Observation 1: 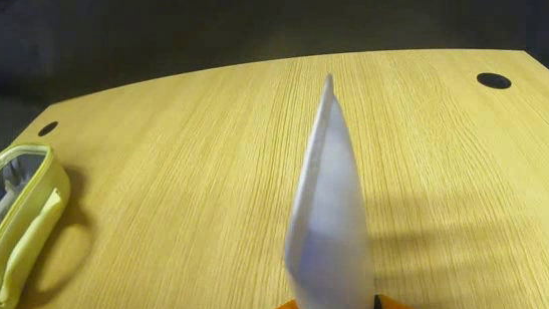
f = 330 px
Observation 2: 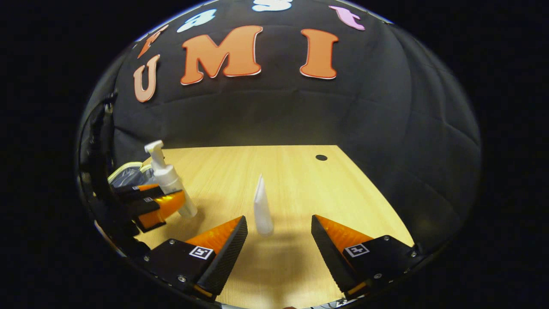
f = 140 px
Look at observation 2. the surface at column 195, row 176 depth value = 455 mm
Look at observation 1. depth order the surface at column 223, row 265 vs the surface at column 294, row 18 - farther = the surface at column 294, row 18
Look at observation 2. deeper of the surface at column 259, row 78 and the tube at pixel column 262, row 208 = the surface at column 259, row 78
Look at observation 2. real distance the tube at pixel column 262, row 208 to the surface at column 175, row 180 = 175 mm
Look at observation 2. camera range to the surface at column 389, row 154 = 535 mm
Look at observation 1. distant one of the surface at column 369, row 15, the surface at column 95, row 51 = the surface at column 95, row 51
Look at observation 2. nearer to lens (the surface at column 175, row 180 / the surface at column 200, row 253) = the surface at column 200, row 253
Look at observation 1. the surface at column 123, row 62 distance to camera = 559 mm
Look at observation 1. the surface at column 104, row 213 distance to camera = 329 mm
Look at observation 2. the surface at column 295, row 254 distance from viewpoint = 209 mm
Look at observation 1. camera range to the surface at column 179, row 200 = 317 mm
